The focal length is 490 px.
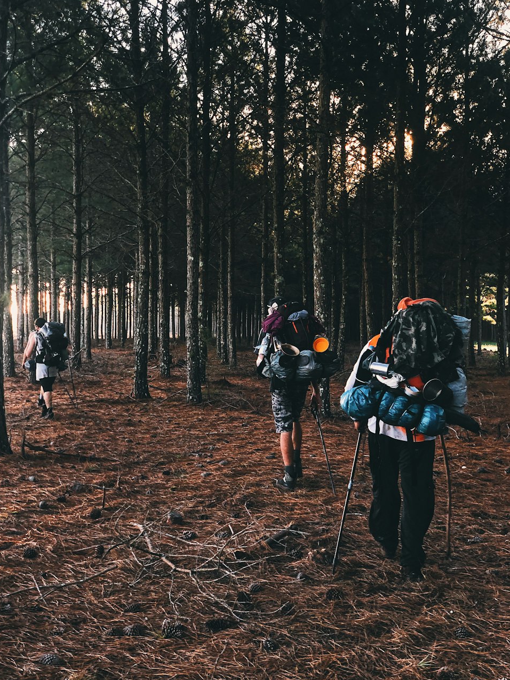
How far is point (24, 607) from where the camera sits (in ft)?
11.3

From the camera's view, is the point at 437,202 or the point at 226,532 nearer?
the point at 226,532

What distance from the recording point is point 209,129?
14.8 metres

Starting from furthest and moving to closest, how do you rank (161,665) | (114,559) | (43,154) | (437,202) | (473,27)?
1. (437,202)
2. (43,154)
3. (473,27)
4. (114,559)
5. (161,665)

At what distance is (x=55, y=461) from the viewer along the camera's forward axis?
286 inches

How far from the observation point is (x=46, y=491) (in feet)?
19.6

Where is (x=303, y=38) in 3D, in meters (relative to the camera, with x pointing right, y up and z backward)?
(1.18, 7.39, -12.03)

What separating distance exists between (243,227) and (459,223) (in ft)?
34.7

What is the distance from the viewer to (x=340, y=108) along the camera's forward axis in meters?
16.0

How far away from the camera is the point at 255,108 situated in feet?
49.9

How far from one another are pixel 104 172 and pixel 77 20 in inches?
326

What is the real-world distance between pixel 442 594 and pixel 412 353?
185 centimetres

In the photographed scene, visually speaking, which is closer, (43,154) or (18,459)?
(18,459)

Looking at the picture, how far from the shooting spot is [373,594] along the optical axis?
3.71m

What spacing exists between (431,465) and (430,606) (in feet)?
3.39

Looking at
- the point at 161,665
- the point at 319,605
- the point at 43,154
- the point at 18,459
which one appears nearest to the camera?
the point at 161,665

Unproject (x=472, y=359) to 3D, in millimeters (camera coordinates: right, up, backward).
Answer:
(9962, -895, -22395)

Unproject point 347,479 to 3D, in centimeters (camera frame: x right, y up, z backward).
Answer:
(125, -189, -662)

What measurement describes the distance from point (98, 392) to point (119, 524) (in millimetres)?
9354

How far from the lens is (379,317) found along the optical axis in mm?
39547

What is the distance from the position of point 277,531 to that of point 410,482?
4.98 ft

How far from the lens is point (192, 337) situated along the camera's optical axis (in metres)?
11.8

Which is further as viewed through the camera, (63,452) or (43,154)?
(43,154)
